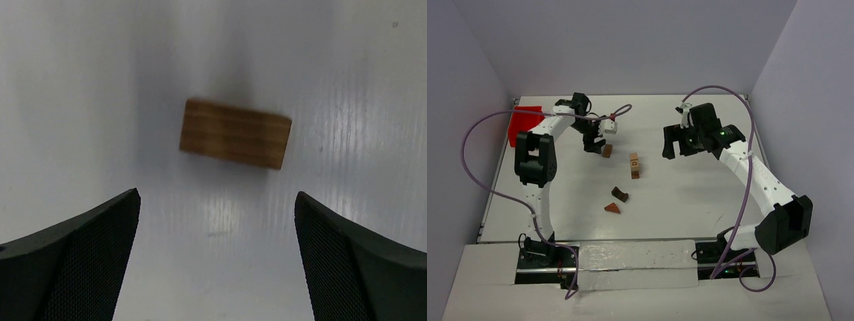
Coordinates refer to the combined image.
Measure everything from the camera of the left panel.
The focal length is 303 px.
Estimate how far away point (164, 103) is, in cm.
17.9
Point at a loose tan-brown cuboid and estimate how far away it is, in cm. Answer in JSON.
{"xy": [235, 131], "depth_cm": 16.8}
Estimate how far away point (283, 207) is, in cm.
19.2
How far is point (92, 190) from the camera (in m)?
0.195
